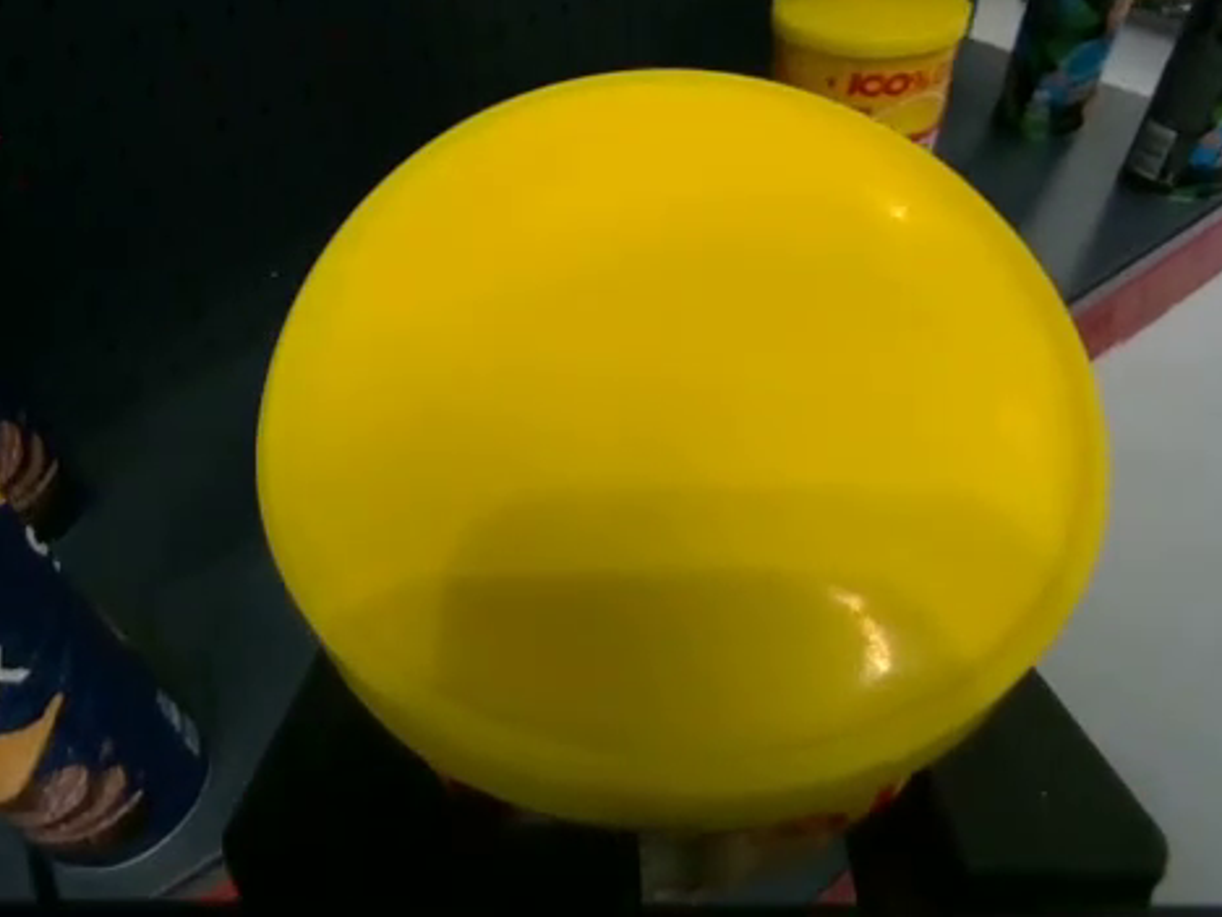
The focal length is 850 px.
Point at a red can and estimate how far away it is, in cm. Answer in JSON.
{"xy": [682, 448], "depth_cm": 6.6}
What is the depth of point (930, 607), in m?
0.061
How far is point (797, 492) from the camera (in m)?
0.064
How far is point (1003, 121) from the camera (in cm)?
66.0
